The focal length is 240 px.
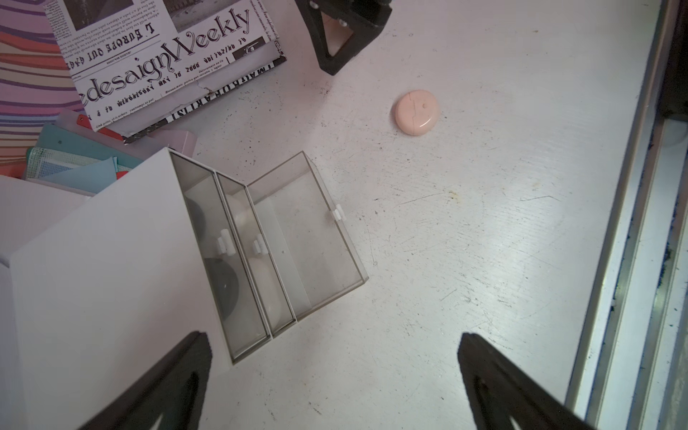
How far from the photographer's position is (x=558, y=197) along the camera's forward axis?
0.25 meters

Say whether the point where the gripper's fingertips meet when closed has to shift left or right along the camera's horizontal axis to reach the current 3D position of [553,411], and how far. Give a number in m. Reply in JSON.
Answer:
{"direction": "right", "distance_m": 0.052}

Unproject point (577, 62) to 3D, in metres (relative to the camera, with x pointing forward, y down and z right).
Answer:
(0.267, -0.154, 0.259)

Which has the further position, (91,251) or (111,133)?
(111,133)

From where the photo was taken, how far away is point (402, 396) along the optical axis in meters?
0.25

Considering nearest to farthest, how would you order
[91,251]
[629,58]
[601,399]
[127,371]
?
[127,371] < [91,251] < [601,399] < [629,58]

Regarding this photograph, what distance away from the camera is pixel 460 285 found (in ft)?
0.84

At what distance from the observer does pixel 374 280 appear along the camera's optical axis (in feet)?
0.90

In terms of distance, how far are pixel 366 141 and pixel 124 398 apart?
285 mm

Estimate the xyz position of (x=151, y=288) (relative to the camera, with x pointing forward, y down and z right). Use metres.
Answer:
(0.166, 0.051, -0.134)

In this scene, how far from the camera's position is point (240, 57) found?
0.31 metres

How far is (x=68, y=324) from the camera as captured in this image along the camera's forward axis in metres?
0.18

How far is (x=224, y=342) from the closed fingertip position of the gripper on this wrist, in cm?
9.3

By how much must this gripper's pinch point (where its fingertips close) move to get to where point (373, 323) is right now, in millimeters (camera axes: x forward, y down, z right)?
(171, 67, 32)

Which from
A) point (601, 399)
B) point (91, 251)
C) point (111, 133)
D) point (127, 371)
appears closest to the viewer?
point (127, 371)

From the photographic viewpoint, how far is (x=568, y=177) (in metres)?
0.25

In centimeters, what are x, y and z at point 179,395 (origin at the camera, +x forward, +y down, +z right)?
(7.2, 5.2, -4.9)

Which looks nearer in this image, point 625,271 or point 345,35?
point 345,35

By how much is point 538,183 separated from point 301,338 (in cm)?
30.7

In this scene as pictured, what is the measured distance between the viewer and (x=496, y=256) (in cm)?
25.2

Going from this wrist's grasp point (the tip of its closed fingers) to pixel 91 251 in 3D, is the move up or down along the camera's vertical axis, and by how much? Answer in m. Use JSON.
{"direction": "up", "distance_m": 0.021}

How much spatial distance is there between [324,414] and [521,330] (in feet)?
0.73

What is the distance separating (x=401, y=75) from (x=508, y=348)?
311 mm

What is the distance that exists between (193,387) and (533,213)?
0.31 m

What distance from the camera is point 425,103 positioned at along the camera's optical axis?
27.3 centimetres

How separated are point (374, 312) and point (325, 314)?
0.06 m

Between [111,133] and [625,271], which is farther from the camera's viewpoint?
[111,133]
